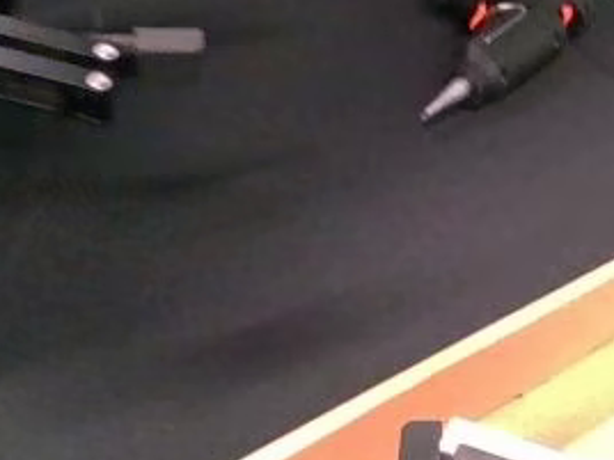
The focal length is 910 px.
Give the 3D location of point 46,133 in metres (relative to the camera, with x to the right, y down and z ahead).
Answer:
(-0.101, -0.039, 0.375)

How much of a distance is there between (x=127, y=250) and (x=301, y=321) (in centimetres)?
6.8

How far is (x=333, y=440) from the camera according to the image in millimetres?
243

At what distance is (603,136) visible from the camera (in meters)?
0.383

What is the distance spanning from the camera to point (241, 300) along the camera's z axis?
318 millimetres

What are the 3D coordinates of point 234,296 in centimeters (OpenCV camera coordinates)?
(-2.3, 2.2, 32.0)

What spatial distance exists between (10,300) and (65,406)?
0.047m

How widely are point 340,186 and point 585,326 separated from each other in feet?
0.378

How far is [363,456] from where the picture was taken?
0.257 metres

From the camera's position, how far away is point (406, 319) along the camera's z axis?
314mm

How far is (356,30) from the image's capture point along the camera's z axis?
430 mm

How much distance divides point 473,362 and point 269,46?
0.212 m

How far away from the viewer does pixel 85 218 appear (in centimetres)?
34.3

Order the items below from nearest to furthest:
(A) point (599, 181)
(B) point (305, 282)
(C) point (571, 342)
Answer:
1. (C) point (571, 342)
2. (B) point (305, 282)
3. (A) point (599, 181)

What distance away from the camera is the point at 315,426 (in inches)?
9.51

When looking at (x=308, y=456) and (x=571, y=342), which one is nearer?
(x=308, y=456)

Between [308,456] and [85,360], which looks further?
[85,360]

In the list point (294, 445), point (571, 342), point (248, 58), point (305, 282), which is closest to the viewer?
point (294, 445)

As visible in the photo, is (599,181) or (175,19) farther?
(175,19)

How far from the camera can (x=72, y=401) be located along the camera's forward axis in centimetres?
29.2

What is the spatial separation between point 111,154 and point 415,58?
144 mm

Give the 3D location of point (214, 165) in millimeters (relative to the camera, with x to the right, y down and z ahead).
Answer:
(-35, -26, 364)

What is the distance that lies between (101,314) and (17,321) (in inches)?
1.01
